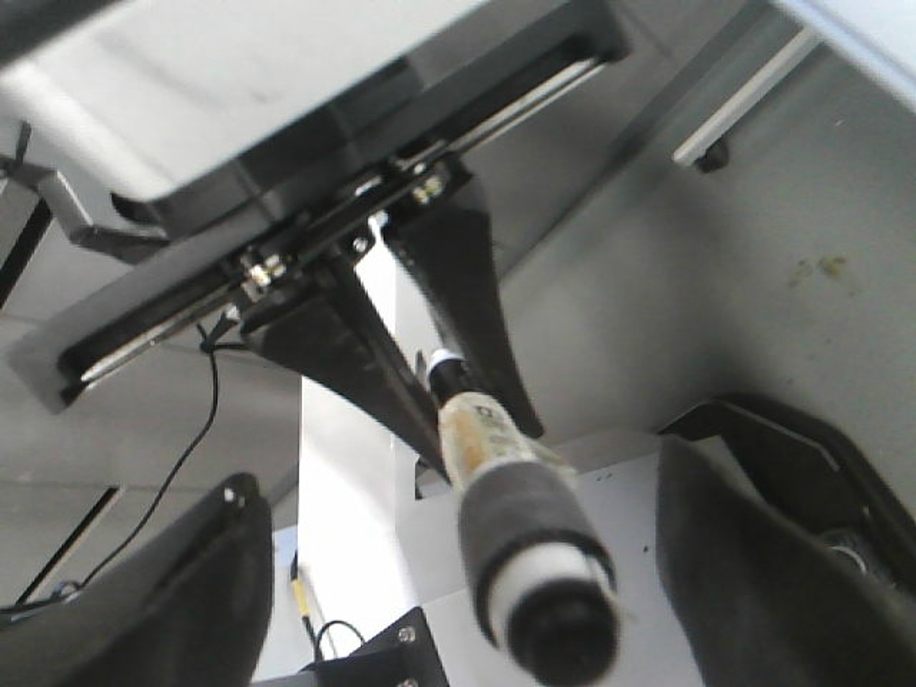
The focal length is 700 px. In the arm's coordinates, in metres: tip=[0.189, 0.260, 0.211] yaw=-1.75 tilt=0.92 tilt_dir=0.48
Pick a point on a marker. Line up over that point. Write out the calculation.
Marker: at (530, 543)
Going straight down, the gripper lands at: (471, 520)
Gap right in the image ≈ 0.014 m
Gap up in the image ≈ -0.004 m
Image right, in the arm's axes = (cos(yaw), sin(yaw)) = (cos(-1.75), sin(-1.75)) = (-0.178, -0.984)
Image up, in the arm's axes = (-sin(yaw), cos(yaw)) = (0.984, -0.178)
Move = gap right · image right + gap up · image up = 0.014 · (-0.178, -0.984) + (-0.004) · (0.984, -0.178) = (-0.006, -0.013) m
New position = tip + move = (0.189, 0.260) + (-0.006, -0.013) = (0.183, 0.247) m
Distance to move = √((-0.006)² + (-0.013)²) = 0.014 m
Lined up already (within 0.02 m)? 0.014 < 0.02, so yes
